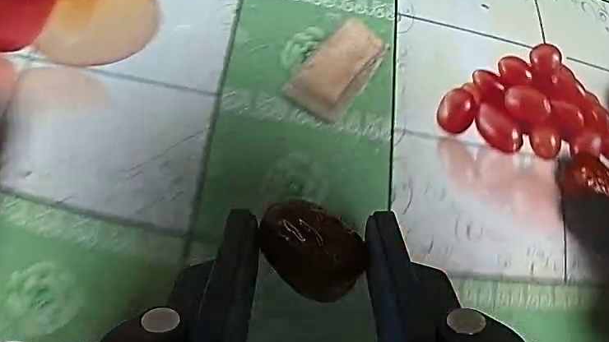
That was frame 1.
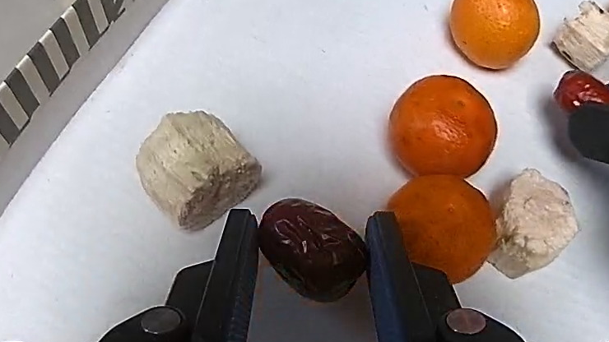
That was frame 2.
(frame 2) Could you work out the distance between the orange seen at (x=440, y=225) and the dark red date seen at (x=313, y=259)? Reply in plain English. Between the orange seen at (x=440, y=225) and the dark red date seen at (x=313, y=259), the distance is 3.4 cm.
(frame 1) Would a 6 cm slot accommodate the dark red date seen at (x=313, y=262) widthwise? yes
